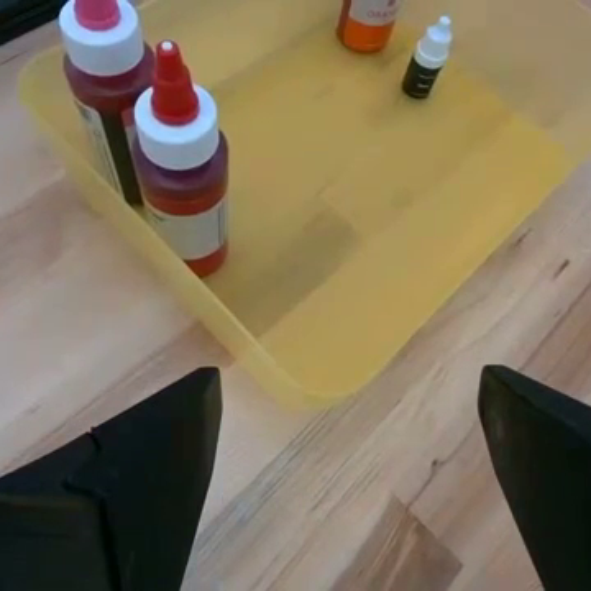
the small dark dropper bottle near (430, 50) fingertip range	0.252 m
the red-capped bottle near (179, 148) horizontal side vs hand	Left
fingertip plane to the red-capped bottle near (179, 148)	0.078 m
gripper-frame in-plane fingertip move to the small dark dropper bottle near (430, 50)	Right: 0.059 m, then up: 0.086 m
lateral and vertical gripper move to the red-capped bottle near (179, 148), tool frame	Left: 0.050 m, then up: 0.043 m
